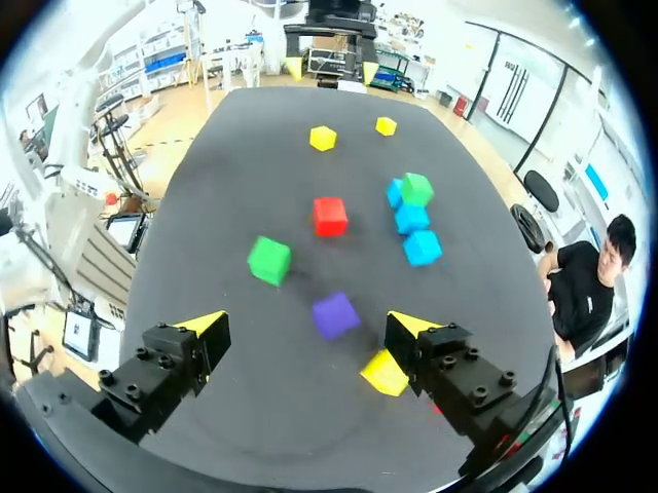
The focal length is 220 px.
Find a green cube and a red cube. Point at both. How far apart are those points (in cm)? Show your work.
Green cube: pixel (416, 187), depth ≈ 23.0 cm
Red cube: pixel (330, 216), depth ≈ 22.7 cm
Gap across the image ≈ 10.9 cm
Depth gap = 23.0 - 22.7 = 0.3 cm
Straight-line distance = √(gap across the image² + depth gap²) = √(10.9² + 0.3²) = 10.9 cm
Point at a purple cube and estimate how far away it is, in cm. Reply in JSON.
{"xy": [334, 313], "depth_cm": 16.9}
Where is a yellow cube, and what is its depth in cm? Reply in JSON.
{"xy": [323, 138], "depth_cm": 32.8}
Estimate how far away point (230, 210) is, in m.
0.256
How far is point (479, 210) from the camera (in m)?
0.317
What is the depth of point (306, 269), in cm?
22.2
